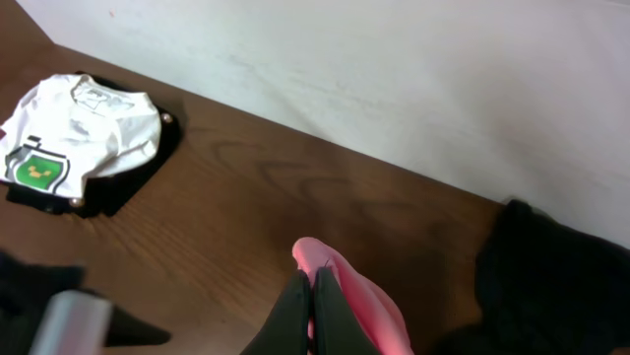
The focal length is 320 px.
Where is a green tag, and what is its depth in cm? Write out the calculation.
Location: (40, 171)
Endpoints: (34, 186), (43, 158)
Size in the image = √((43 − 34)² + (186 − 158)²) = 29 px
Actual size ≈ 5.2 cm
Distance = focal length × actual size ÷ size in the image = 320 × 5.2 ÷ 29 = 57.4 cm
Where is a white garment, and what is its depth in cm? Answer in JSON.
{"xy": [82, 128], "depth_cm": 58.1}
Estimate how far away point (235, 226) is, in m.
0.566
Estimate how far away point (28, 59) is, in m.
0.822
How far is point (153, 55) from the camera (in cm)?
67.4
